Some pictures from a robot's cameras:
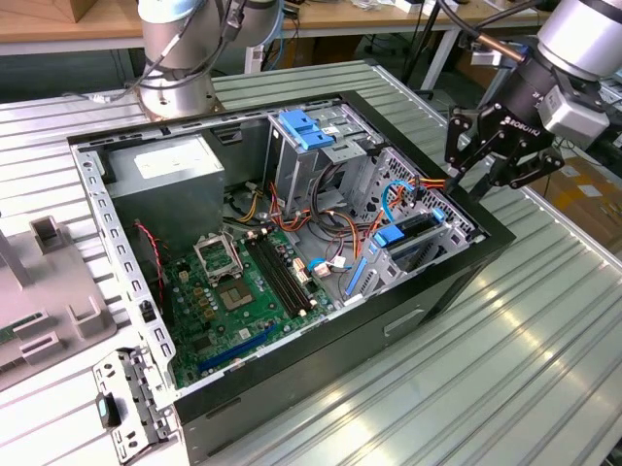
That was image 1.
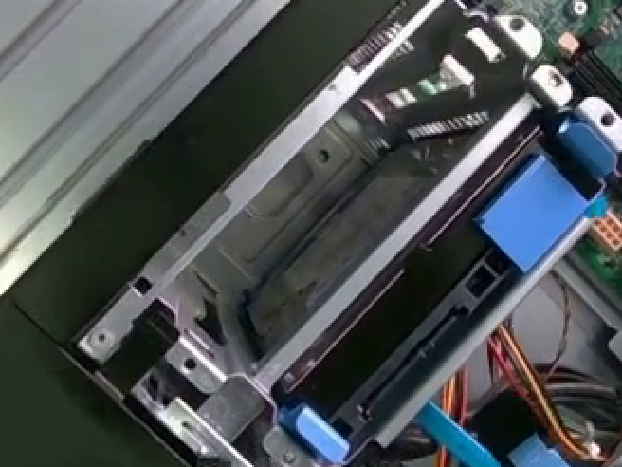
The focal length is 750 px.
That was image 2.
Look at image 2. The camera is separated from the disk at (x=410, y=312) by 20.9 centimetres.
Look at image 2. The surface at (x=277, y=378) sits 21.1 centimetres from the camera.
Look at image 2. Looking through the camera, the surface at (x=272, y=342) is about 23.0 centimetres away.
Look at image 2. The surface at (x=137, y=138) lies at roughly 34.5 centimetres from the camera.
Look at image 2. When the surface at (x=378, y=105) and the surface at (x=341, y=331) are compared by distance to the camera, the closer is the surface at (x=341, y=331).
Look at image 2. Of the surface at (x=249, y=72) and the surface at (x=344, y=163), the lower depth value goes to the surface at (x=249, y=72).
